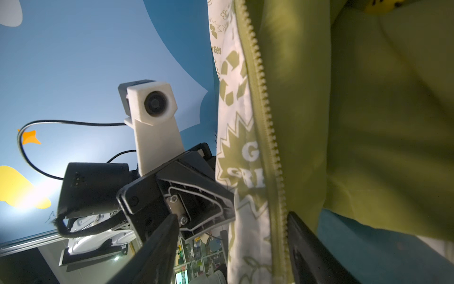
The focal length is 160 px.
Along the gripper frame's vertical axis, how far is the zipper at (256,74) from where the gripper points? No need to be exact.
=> Up: 0.08 meters.
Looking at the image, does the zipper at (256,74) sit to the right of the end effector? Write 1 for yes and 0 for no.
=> 1
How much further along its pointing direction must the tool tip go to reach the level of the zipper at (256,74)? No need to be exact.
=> 0.02 meters.
